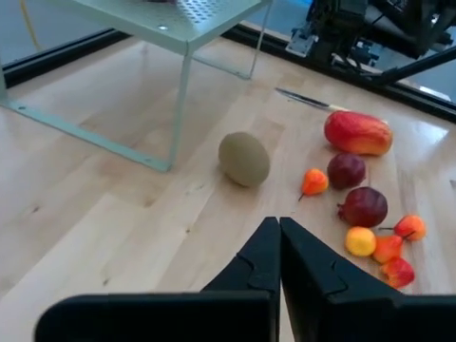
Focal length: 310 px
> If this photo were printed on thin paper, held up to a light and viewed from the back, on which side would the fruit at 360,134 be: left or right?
left
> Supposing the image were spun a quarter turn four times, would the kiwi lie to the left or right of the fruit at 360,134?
left
